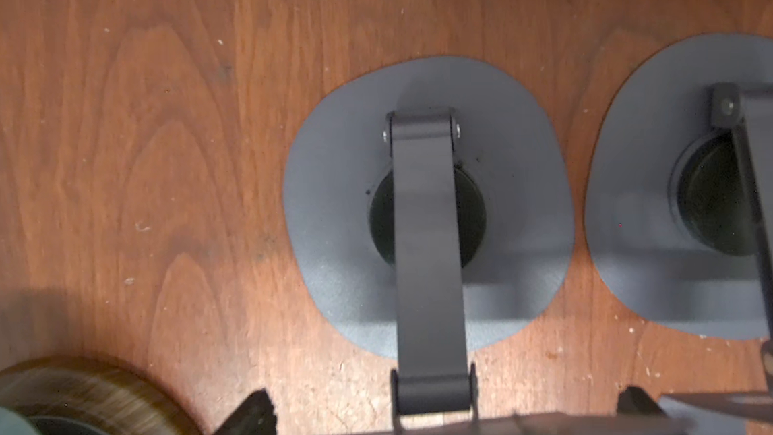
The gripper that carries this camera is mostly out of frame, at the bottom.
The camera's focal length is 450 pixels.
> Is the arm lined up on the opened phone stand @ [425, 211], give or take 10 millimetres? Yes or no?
no
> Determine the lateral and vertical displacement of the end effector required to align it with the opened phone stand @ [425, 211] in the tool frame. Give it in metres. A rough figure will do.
Go 0.01 metres to the left and 0.03 metres up.
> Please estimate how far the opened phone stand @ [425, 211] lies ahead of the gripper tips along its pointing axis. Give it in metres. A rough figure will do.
About 0.03 metres along the axis.
